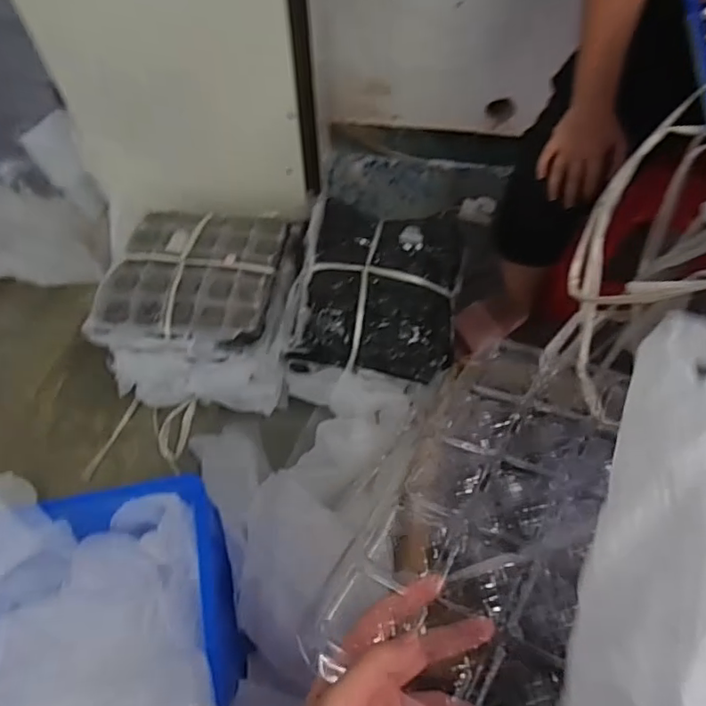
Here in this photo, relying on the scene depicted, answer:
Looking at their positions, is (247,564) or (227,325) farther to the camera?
(227,325)

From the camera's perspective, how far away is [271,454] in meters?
1.145

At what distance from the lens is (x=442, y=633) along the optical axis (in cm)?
31.9

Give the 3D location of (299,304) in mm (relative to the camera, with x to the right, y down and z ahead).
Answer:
(-96, -85, 1047)

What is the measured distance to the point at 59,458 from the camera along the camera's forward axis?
1.128 meters

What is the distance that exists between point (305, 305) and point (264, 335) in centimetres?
9.4

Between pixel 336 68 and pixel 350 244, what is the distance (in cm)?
47.0

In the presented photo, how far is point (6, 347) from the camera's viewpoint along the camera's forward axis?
1.320 metres

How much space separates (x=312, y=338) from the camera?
40.65 inches

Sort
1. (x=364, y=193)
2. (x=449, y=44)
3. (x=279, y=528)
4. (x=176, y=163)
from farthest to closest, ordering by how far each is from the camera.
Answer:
1. (x=364, y=193)
2. (x=449, y=44)
3. (x=176, y=163)
4. (x=279, y=528)

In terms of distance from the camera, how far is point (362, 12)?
121.1cm

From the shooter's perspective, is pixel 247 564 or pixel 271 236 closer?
pixel 247 564

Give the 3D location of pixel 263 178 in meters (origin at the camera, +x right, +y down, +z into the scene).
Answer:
(-0.171, -0.337, 1.145)

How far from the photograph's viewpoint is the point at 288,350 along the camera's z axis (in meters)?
1.055

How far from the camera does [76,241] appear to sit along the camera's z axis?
1.329 metres

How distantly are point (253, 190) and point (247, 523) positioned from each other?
640mm

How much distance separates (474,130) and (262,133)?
57.0cm

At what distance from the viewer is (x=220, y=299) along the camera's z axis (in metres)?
1.039

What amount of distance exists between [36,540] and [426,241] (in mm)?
816

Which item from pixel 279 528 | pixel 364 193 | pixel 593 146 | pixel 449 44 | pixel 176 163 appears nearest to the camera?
pixel 593 146

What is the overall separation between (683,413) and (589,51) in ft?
2.282

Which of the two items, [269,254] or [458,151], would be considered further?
[458,151]

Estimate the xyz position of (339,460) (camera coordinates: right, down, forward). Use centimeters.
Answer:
(-2.4, 20.2, 103.8)
